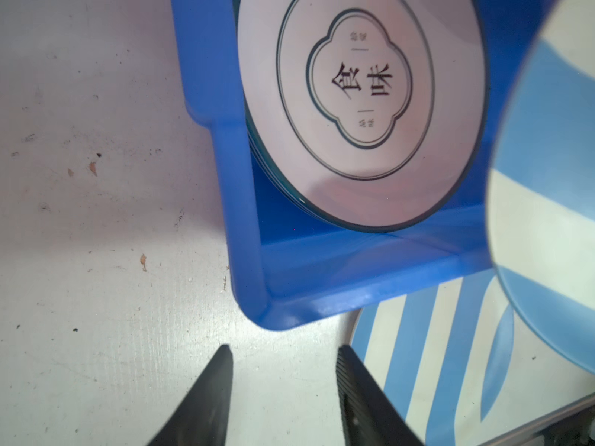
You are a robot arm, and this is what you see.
- How big a vertical shift, in the gripper frame, aims the gripper at the plastic bin located at column 309, row 284?
- Up: 0.6 in
- For the next grasp on the blue-white striped plate located at column 564, row 177, shift left or shift right?
- Right
- you need to point at the blue-white striped plate located at column 564, row 177 - up or down in your camera picture?
- Up
- How far must the jaws travel forward to reach the level of the plastic bin located at column 309, row 284?
- ~0.9 in
- How much approach distance remains between the fingertips and the blue-white striped plate located at column 564, row 177?
- ~0.9 in
